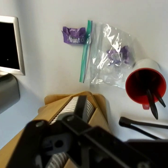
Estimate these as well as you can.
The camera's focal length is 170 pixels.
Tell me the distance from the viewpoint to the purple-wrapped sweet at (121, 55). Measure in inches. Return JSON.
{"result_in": 17.8}
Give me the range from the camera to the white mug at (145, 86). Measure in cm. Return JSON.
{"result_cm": 43.6}
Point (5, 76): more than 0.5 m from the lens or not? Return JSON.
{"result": true}
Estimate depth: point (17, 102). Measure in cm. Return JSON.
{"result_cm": 68.1}
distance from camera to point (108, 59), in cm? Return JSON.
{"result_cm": 47.6}
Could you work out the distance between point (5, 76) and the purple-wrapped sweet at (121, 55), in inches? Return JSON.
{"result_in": 16.1}
